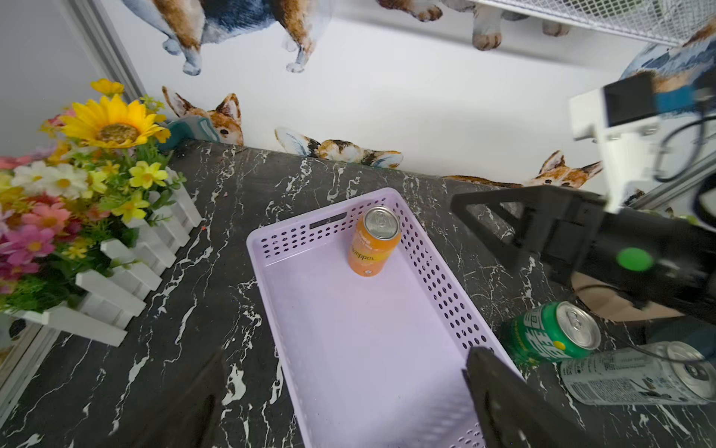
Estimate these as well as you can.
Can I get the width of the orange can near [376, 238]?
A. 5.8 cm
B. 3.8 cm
A. 5.8 cm
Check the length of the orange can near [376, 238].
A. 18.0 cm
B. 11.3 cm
B. 11.3 cm
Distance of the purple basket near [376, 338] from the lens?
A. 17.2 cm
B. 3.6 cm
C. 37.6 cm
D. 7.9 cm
C. 37.6 cm
